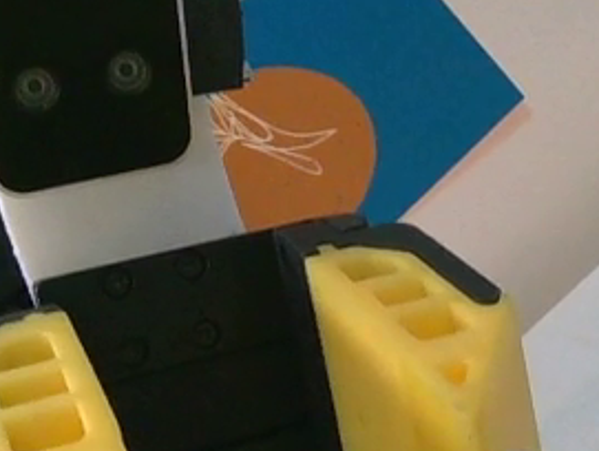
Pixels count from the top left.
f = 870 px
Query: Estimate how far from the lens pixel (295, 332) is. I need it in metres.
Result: 0.184m.
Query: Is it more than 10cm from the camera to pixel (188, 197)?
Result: Yes.
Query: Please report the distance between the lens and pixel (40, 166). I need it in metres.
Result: 0.172m.
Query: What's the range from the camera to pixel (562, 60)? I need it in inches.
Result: 30.4in.
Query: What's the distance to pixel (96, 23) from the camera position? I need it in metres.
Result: 0.166m.
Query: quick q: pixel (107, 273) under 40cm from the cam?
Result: Yes.
